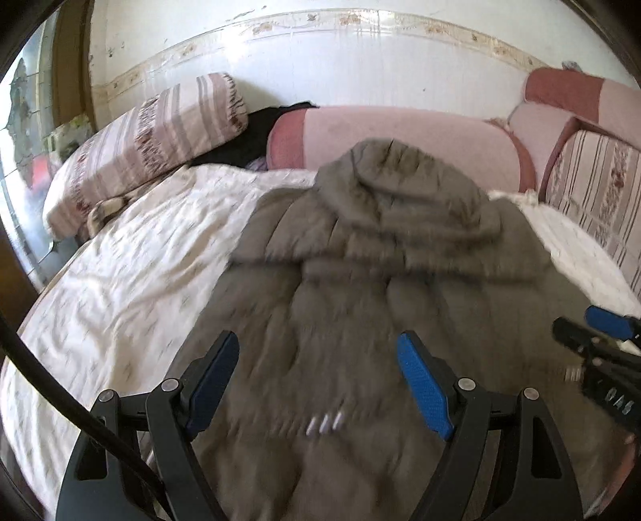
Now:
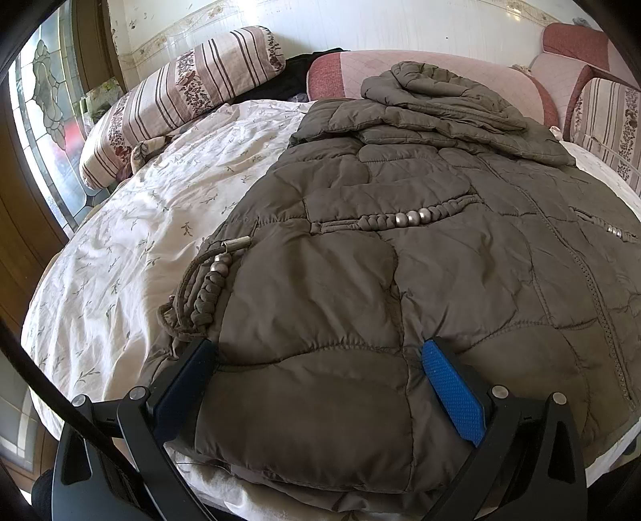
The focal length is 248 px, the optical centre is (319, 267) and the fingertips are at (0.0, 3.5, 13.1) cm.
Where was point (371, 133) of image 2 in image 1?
[312, 265]
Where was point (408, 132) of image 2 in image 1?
[355, 266]
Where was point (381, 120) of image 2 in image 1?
[324, 252]
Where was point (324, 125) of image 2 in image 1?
[261, 252]
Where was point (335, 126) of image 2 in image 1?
[272, 257]
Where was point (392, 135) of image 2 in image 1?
[335, 267]
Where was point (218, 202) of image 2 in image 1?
[156, 337]
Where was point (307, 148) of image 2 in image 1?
[239, 287]
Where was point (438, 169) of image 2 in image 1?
[373, 344]
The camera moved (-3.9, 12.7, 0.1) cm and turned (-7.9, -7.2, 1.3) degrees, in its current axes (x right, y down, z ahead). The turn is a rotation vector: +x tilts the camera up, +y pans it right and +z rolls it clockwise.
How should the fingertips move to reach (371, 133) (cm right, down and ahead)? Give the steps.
Match in image 1: (312, 265)
Lens distortion: too large to triangulate
Estimated depth ~ 26.7 cm
Right of the camera ~ 6.5 cm
Down from the camera ~ -16.5 cm
From the fingertips = (right, down, depth) - fingertips = (6.5, -16.5, 26.7) - (0.0, 3.5, 13.1) = (6.5, -20.0, 13.6) cm
Would closing now pinch that exact spot? no
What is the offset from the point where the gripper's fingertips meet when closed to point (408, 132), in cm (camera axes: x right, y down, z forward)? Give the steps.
Match in image 1: (355, 266)
Lens distortion: too large to triangulate
Estimated depth ~ 25.5 cm
Right of the camera ~ 10.9 cm
Down from the camera ~ -16.5 cm
From the fingertips = (right, down, depth) - fingertips = (10.9, -16.5, 25.5) - (0.0, 3.5, 13.1) = (10.9, -20.0, 12.4) cm
Would closing now pinch that exact spot? no
